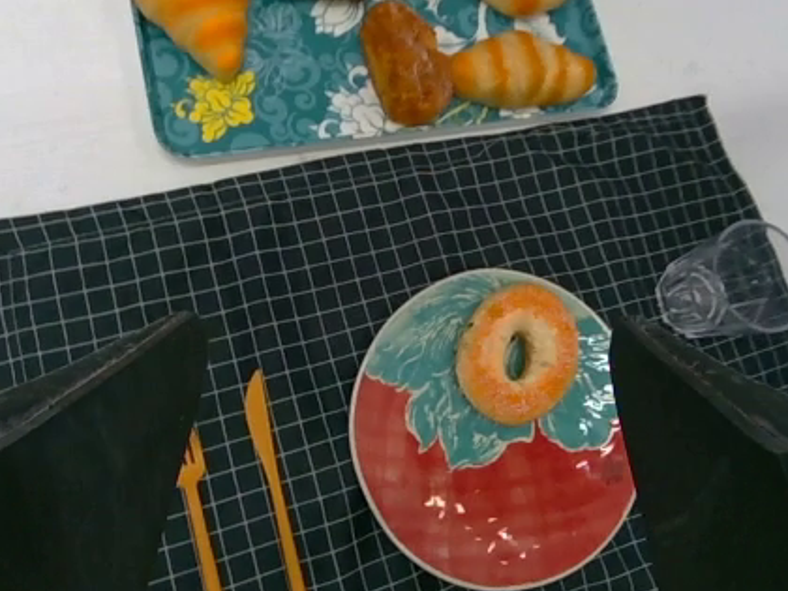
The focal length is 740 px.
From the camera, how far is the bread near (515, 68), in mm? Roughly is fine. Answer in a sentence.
From the lens, the bread near (515, 68) is about 571 millimeters away.

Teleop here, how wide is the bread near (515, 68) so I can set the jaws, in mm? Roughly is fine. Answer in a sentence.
Side to side, the width of the bread near (515, 68) is about 57 millimeters.

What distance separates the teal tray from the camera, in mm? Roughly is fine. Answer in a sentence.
The teal tray lies at roughly 554 millimeters from the camera.

